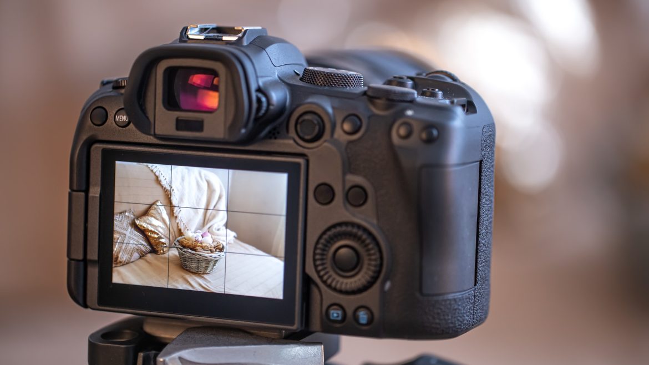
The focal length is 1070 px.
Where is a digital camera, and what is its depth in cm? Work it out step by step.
Pixel: (285, 190)
Edge pixels: (71, 174), (489, 206)
Apparent size = √((489 - 71)² + (206 - 174)²) = 419 px
Actual size ≈ 13.2 cm
Depth = focal length × actual size / apparent size = 1070 × 13.2 / 419 = 33.7 cm
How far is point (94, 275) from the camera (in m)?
0.356
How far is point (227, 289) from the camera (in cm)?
34.3
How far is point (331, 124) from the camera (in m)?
0.333
